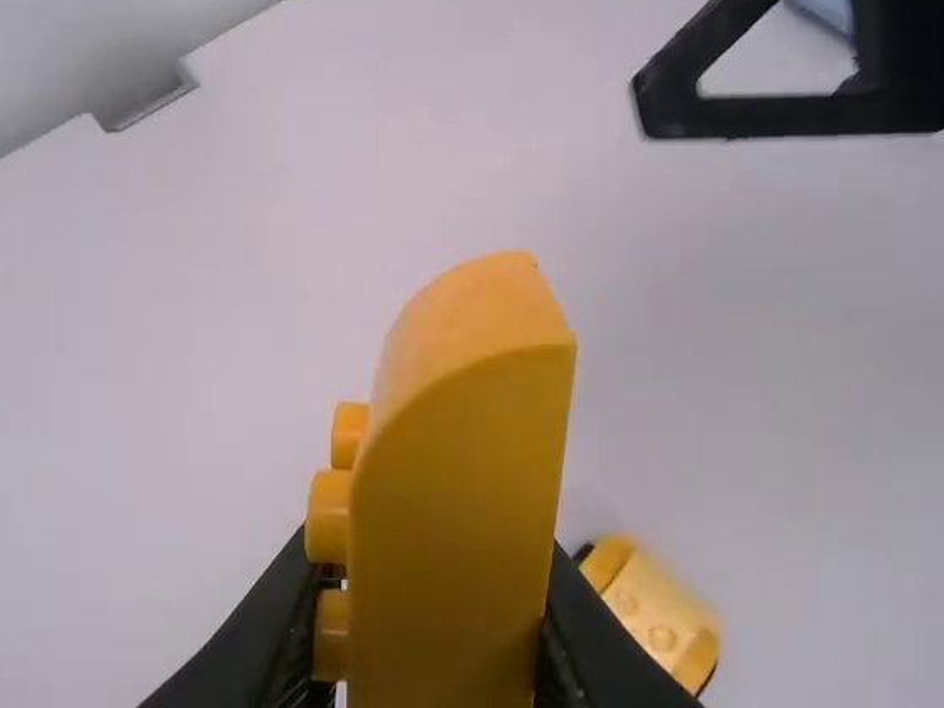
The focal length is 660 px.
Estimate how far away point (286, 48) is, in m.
0.429
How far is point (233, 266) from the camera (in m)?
0.357
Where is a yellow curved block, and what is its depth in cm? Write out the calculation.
Pixel: (460, 453)
Edge pixels: (354, 470), (558, 494)
Span in the image = sqrt((558 - 354)**2 + (494 - 470)**2) = 205 px
Real span ~ 2.0 cm
Distance from the camera = focal length * real span / span in the image = 660 * 2.0 / 205 = 6.4 cm
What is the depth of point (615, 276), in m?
0.340
